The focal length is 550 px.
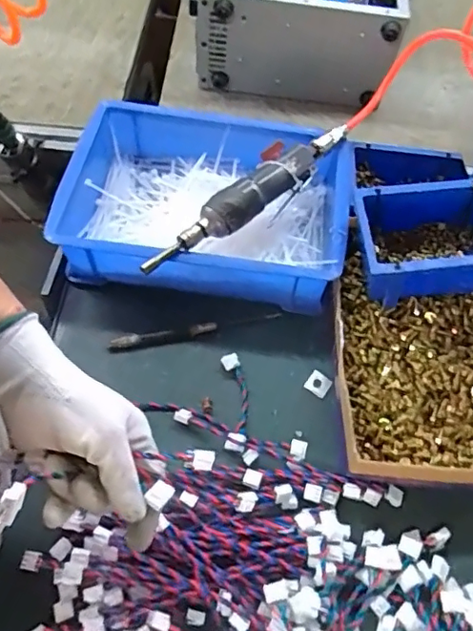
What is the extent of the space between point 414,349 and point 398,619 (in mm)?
219

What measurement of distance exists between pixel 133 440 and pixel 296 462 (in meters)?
0.173

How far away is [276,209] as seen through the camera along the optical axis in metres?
0.577

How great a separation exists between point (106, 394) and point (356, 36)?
58.6cm

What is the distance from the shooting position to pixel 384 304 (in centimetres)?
54.0

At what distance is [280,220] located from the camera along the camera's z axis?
0.596 meters

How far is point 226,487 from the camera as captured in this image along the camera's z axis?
0.491 metres

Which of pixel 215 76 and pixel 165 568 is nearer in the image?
pixel 165 568

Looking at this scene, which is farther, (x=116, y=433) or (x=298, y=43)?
(x=298, y=43)

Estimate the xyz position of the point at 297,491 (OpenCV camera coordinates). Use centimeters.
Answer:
(5.4, 15.1, 49.3)

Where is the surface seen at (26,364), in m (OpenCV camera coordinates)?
(-0.135, 0.030, 0.361)

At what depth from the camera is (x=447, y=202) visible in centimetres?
54.0

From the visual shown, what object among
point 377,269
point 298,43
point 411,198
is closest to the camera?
point 377,269

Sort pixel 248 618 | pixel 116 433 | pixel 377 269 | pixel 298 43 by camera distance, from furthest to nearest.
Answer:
pixel 298 43
pixel 377 269
pixel 248 618
pixel 116 433

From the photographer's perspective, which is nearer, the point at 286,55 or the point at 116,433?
the point at 116,433

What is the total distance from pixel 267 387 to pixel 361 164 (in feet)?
0.948

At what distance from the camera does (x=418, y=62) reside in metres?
0.866

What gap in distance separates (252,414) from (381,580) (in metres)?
0.173

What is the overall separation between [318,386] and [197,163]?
0.294 metres

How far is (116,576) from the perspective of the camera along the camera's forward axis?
0.445 meters

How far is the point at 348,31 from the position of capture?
27.33 inches

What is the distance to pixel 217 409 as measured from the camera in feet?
1.762

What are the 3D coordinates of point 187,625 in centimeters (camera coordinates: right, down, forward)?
(-3.7, 23.4, 44.5)
